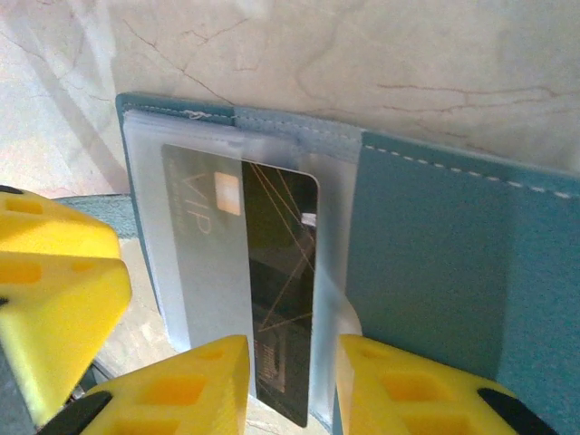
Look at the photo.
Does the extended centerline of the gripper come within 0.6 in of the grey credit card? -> No.
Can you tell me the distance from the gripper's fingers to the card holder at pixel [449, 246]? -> 2.0 in.
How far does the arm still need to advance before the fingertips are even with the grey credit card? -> 0.6 in.
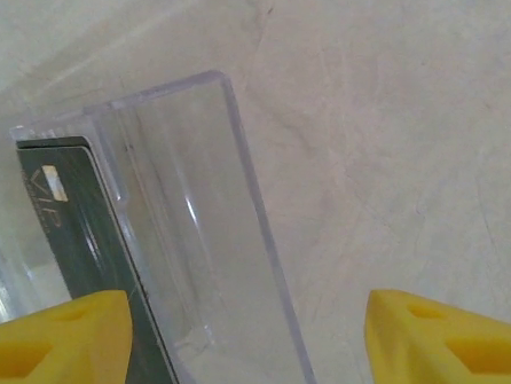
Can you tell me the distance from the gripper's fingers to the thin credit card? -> 2.6 in.
